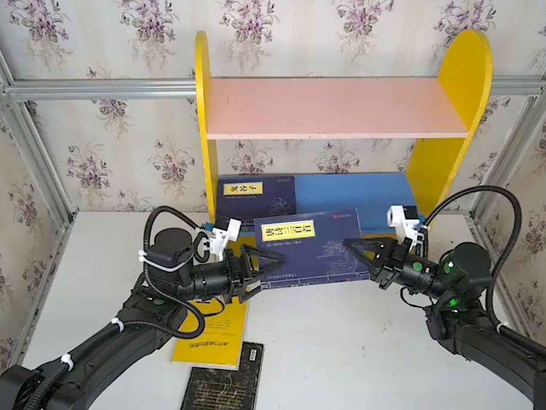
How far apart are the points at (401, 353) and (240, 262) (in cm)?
48.5
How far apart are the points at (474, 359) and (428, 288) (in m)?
0.134
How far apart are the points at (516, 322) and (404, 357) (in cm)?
31.4
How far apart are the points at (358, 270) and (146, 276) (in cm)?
34.8
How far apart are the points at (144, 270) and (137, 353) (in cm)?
12.9
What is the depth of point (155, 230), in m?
0.661
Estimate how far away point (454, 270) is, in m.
0.651
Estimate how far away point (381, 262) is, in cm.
73.1
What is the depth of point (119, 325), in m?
0.562
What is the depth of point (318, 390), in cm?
91.0
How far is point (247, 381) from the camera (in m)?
0.896
